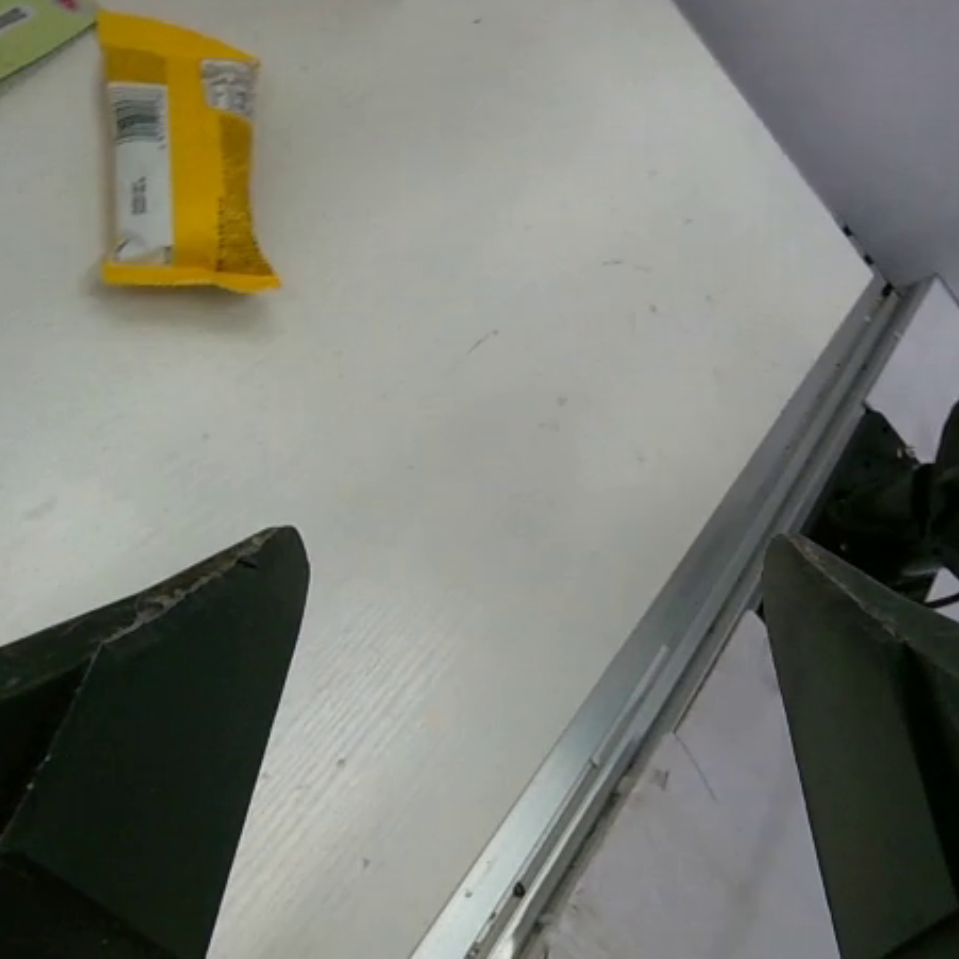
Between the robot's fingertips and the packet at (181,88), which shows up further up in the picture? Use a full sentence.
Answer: In the picture, the packet at (181,88) appears further up.
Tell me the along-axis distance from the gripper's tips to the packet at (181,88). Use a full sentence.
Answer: The approach depth from the fingertips to the packet at (181,88) is about 25.2 cm.
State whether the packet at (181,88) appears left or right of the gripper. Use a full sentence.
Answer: Measured against the claw, the packet at (181,88) lies left.
